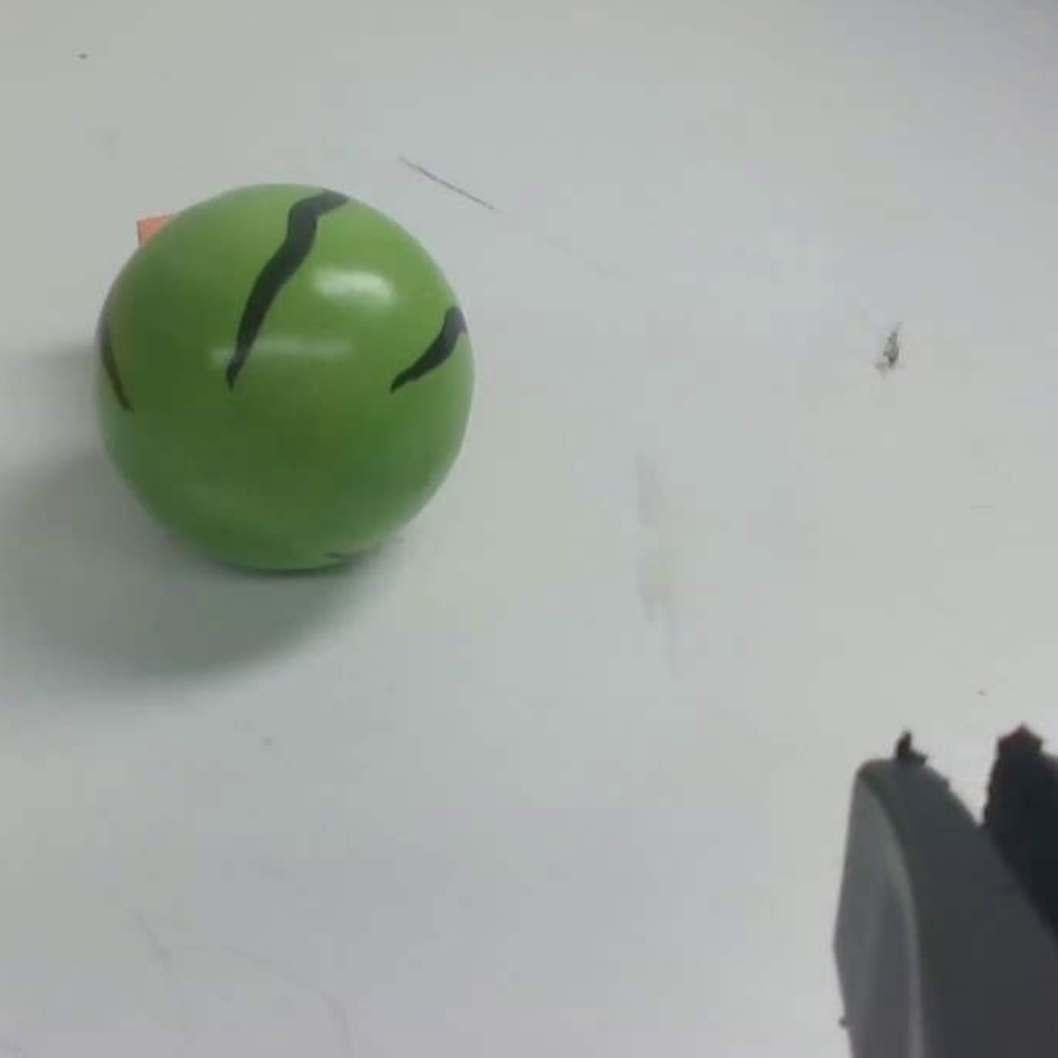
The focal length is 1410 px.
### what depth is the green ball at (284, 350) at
I'd say 25.2 cm.

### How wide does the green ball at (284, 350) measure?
7.1 cm wide.

